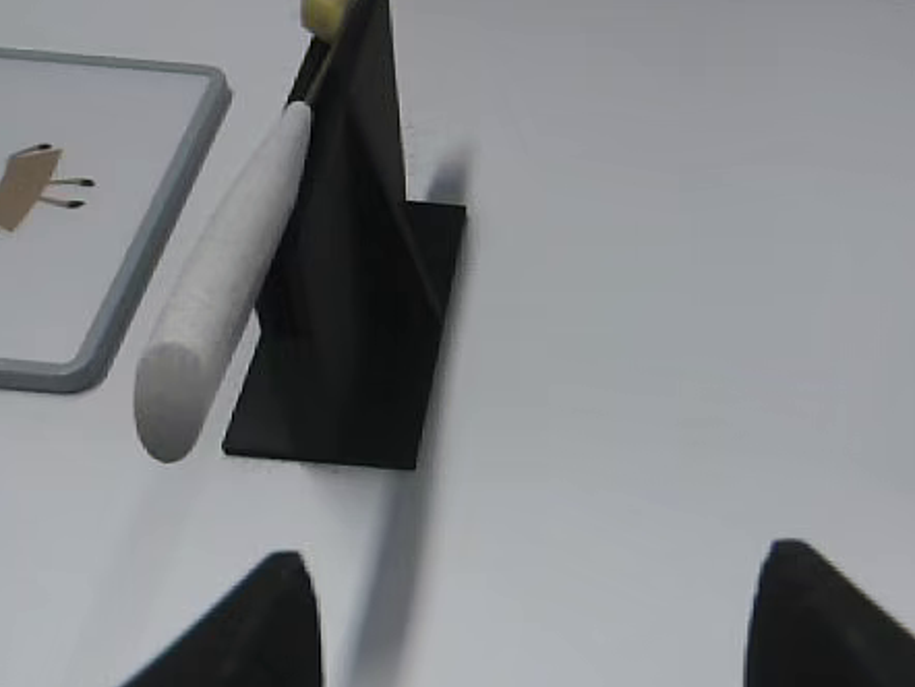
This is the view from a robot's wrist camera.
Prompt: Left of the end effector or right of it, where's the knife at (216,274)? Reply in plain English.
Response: Relative to the gripper, the knife at (216,274) is on the left.

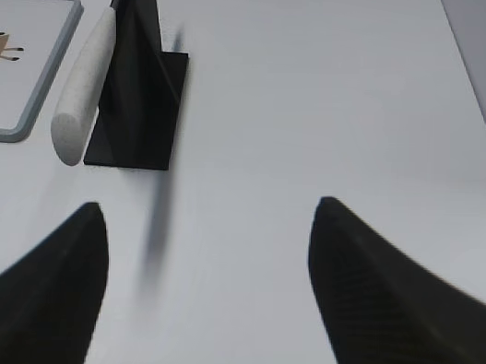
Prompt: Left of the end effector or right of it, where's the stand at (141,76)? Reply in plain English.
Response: Relative to the gripper, the stand at (141,76) is on the left.

